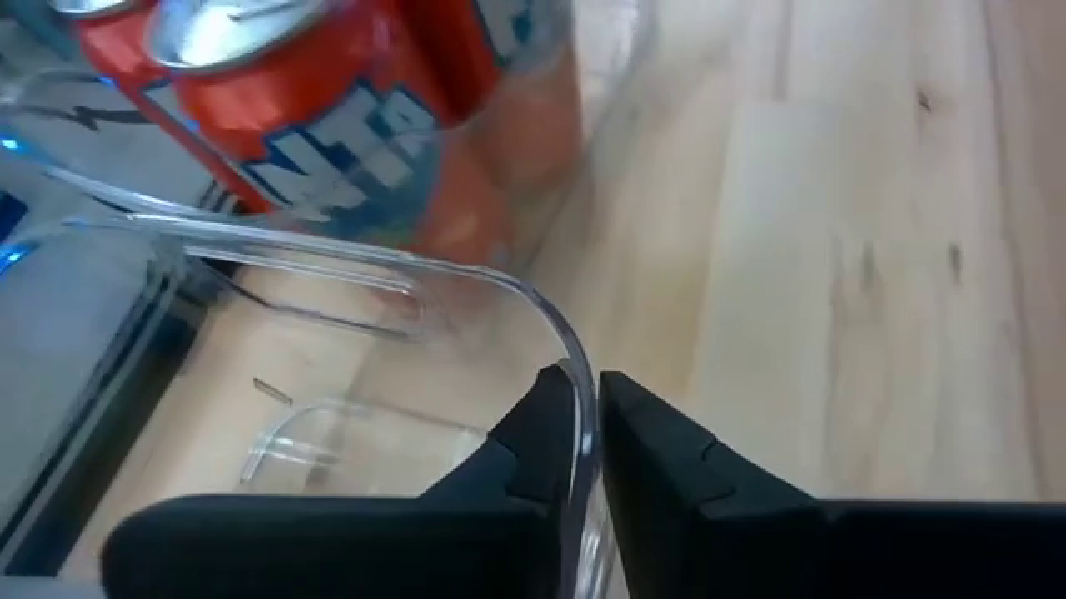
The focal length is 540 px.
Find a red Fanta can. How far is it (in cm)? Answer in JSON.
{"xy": [308, 92], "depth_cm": 13.1}
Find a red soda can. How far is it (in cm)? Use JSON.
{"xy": [497, 42], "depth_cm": 17.7}
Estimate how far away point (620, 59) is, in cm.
25.8
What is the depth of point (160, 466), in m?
0.214
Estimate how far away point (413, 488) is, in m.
0.187
